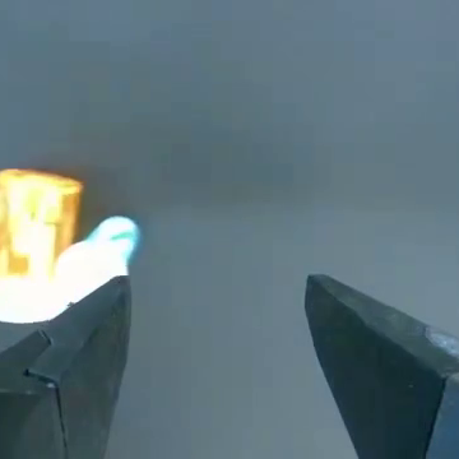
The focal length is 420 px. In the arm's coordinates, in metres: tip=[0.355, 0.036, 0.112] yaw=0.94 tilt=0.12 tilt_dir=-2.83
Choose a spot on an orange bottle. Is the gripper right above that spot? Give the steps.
Orange bottle: pixel (32, 236)
Where the gripper would land: (230, 197)
Offset right in the picture ≈ -0.094 m
Offset up in the picture ≈ -0.013 m
Picture right, in the arm's axes = (cos(yaw), sin(yaw)) = (cos(0.94), sin(0.94)) = (0.590, 0.808)
Picture up, in the arm's axes = (-sin(yaw), cos(yaw)) = (-0.808, 0.590)
Move = offset right · picture right + offset up · picture up = -0.094 · (0.590, 0.808) + (-0.013) · (-0.808, 0.590) = (-0.045, -0.084) m
Goal = tip + move = (0.355, 0.036) + (-0.045, -0.084) = (0.310, -0.048) m
Length of the move = √((-0.045)² + (-0.084)²) = 0.095 m
Lined up (within 0.02 m)? 0.095 ≥ 0.02, so no
